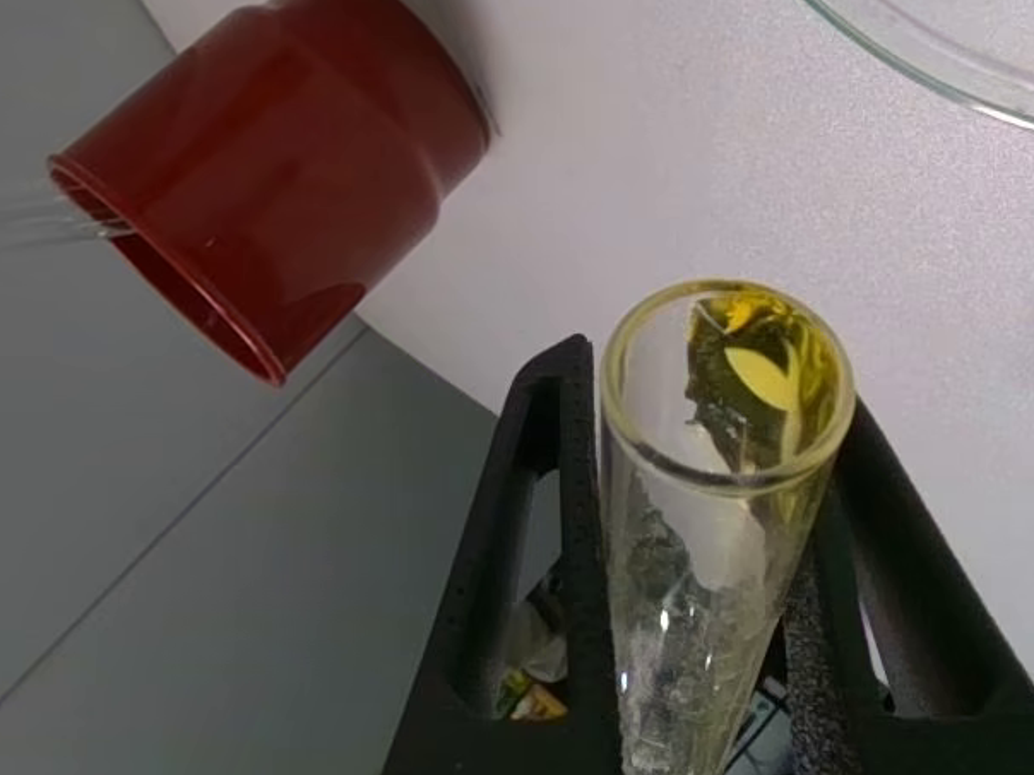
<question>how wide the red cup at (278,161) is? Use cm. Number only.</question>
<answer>7.5</answer>
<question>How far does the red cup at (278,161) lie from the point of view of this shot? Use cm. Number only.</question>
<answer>27.0</answer>
